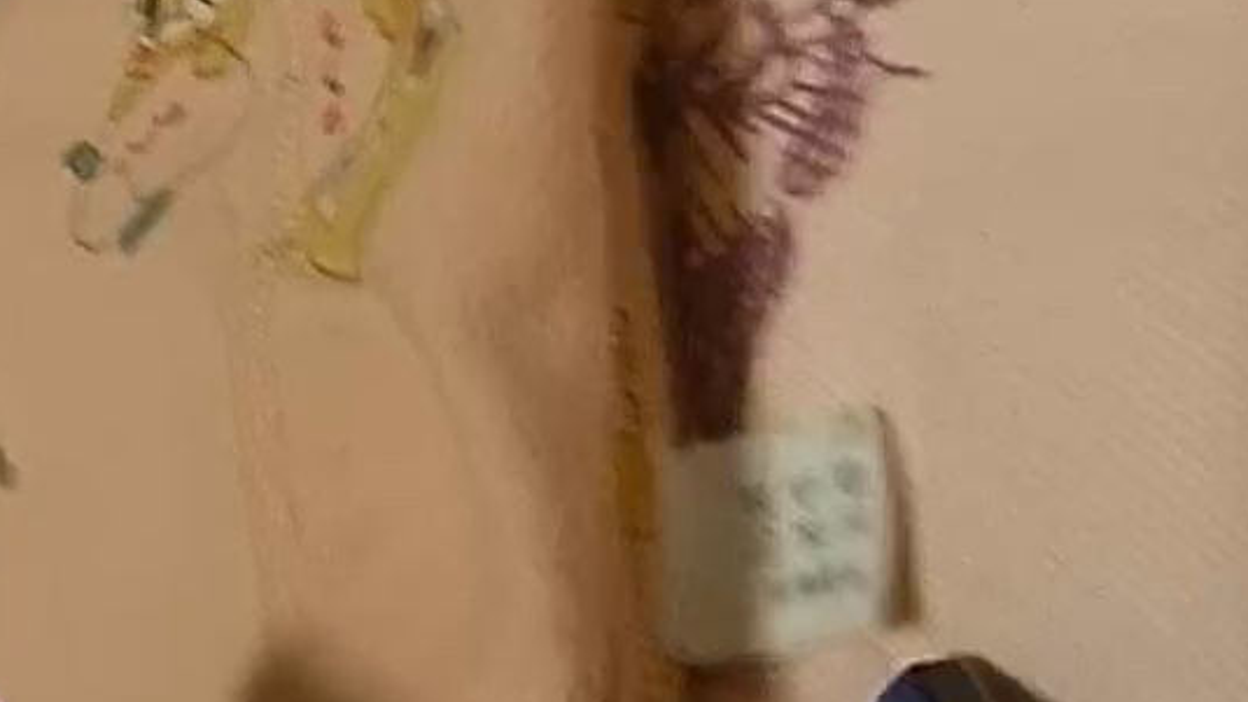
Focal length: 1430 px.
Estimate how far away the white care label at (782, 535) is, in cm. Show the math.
Real span: about 2.1 cm
Endpoints: (772, 428), (795, 658)
Span in the image = sqrt((795 - 772)^2 + (658 - 428)^2) = 231 px
Depth = focal length * real span / span in the image = 1430 * 2.1 / 231 = 13.0 cm
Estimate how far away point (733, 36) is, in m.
0.141
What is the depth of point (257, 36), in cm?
16.6
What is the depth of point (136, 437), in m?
0.171
